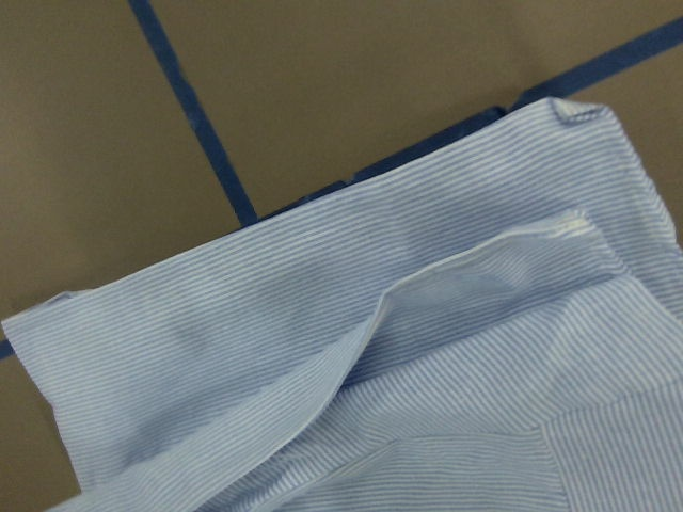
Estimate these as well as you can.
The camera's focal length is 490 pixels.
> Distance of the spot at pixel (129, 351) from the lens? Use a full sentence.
From where the picture was taken, the spot at pixel (129, 351) is about 9.9 inches away.
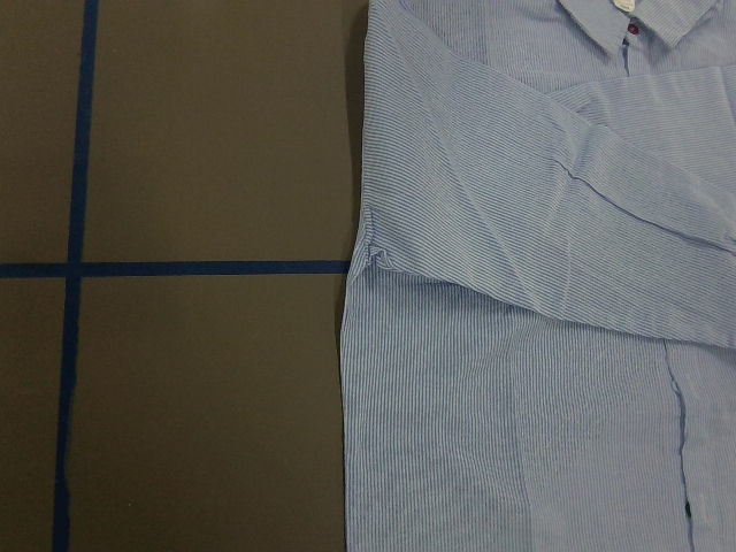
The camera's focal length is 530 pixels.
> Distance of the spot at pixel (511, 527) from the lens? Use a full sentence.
From where the picture was taken, the spot at pixel (511, 527) is about 14.9 inches away.
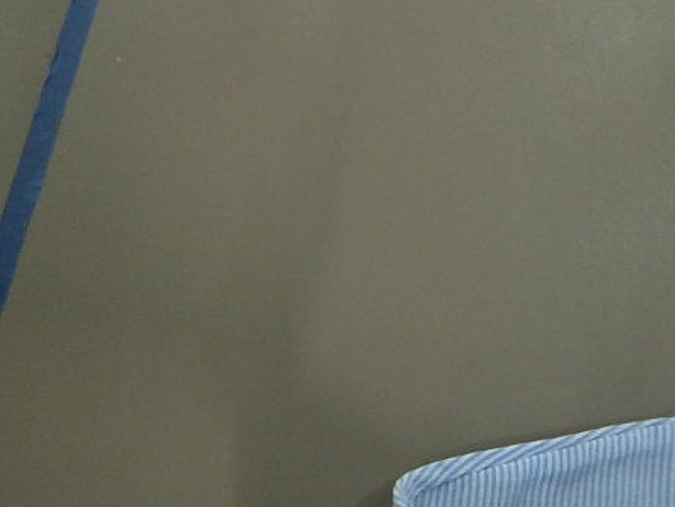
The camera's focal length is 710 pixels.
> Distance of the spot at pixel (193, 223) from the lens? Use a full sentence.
From where the picture was taken, the spot at pixel (193, 223) is about 9.6 inches away.
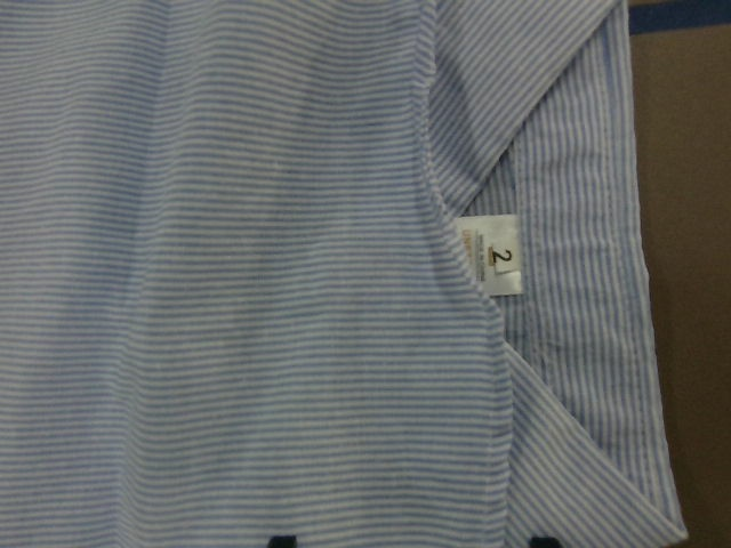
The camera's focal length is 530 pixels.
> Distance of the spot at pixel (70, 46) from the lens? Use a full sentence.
From where the picture was taken, the spot at pixel (70, 46) is about 7.5 inches away.
